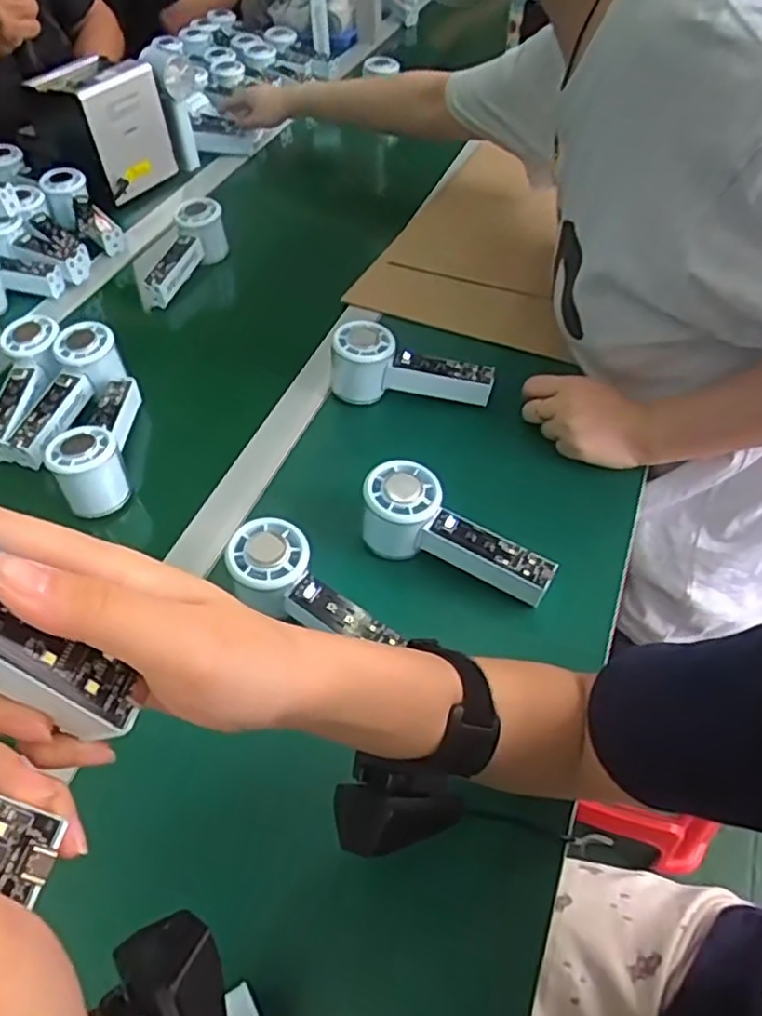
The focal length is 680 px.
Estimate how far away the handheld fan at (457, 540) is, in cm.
52.6
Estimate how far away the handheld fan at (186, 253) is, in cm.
81.4
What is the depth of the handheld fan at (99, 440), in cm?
61.8
